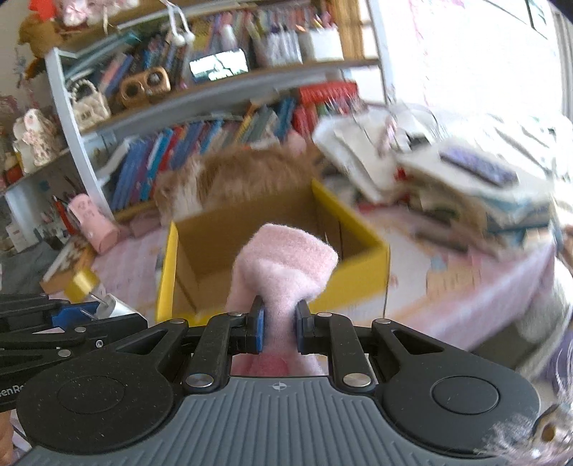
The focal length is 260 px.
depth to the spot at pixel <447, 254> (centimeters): 37.7
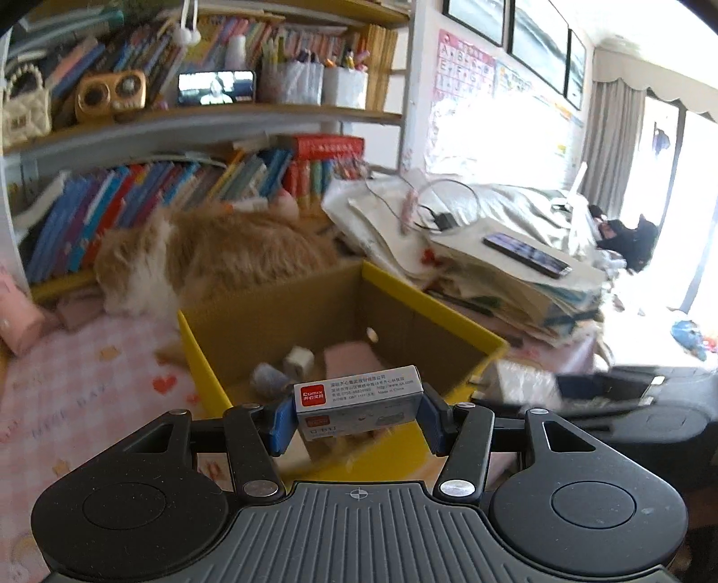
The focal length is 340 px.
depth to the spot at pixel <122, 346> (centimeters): 40.2
